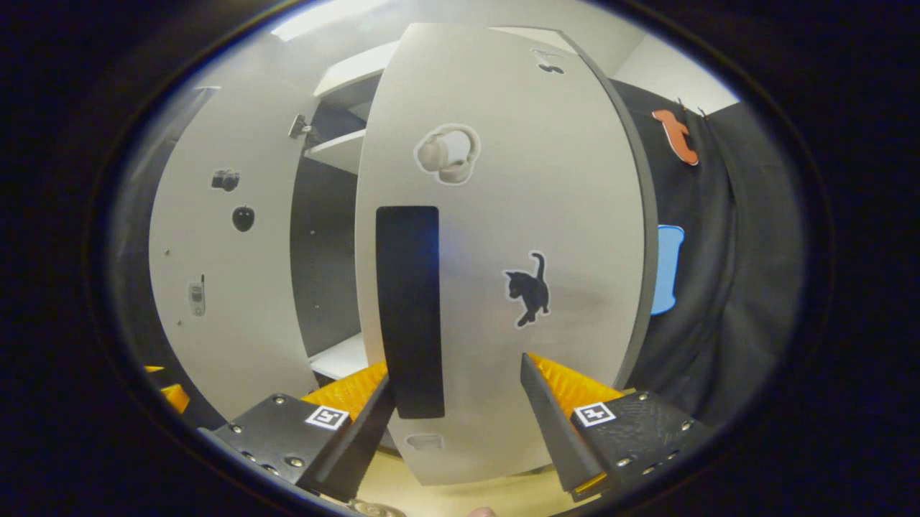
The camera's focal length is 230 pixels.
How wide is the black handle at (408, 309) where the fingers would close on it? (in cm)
roughly 3.1 cm
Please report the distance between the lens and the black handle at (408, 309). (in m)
0.111 m, roughly.
